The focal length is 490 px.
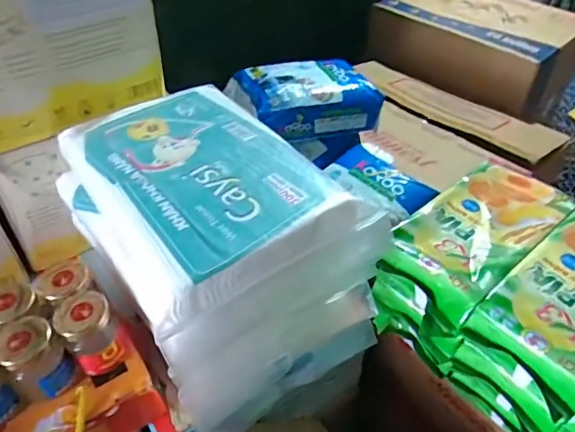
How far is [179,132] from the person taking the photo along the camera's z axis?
21.18 inches

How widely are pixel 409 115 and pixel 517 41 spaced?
261 mm

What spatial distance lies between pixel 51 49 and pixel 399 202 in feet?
1.586

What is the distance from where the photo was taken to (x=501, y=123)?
3.163ft

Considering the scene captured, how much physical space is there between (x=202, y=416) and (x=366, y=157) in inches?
18.62

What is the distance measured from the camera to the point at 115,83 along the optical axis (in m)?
0.592

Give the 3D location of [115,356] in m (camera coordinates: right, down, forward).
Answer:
(-0.166, 0.136, 0.478)

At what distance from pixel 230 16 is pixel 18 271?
33.56 inches

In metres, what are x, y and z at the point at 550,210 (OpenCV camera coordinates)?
(0.283, -0.006, 0.531)

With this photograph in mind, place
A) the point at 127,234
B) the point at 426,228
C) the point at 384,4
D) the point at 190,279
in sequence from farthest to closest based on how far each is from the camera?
the point at 384,4 > the point at 426,228 > the point at 127,234 > the point at 190,279

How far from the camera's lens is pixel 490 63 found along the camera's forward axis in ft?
3.408

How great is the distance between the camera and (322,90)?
31.12 inches

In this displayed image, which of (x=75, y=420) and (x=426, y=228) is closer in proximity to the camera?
(x=75, y=420)

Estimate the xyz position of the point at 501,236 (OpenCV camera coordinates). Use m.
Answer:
(0.219, 0.020, 0.505)

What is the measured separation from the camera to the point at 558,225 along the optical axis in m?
0.514

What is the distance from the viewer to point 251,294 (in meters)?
0.436

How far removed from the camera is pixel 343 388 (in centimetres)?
71.0

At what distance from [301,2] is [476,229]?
36.05 inches

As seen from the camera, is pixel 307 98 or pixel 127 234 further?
pixel 307 98

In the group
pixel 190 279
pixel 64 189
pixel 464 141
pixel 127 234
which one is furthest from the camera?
pixel 464 141

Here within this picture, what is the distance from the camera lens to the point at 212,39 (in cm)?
126.6

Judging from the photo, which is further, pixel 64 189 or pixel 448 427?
pixel 448 427

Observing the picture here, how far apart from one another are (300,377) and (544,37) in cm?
92.8
